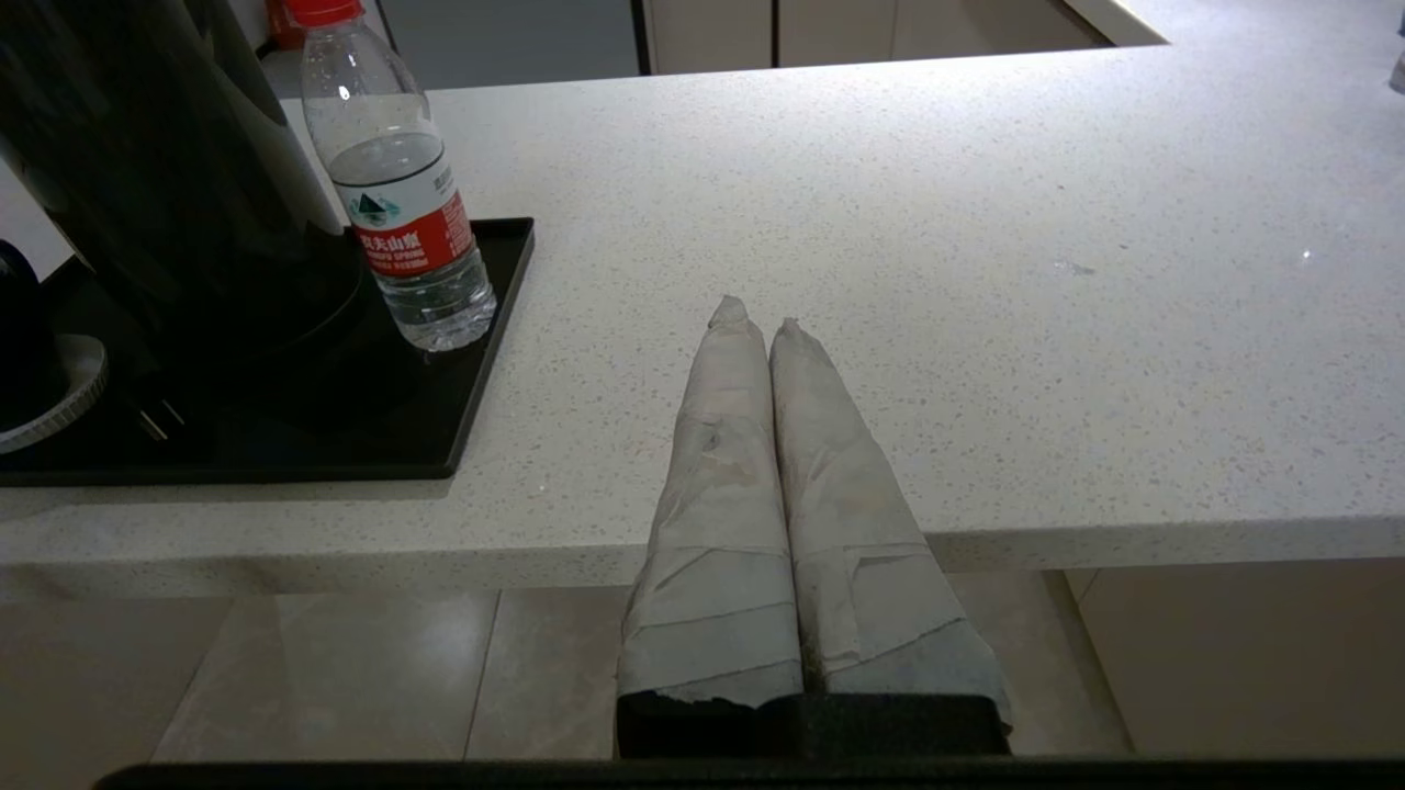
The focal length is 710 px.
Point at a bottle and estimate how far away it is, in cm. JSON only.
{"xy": [378, 144], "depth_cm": 36.6}
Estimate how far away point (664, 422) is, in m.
0.406
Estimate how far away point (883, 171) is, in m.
0.590
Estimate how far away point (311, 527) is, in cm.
36.8
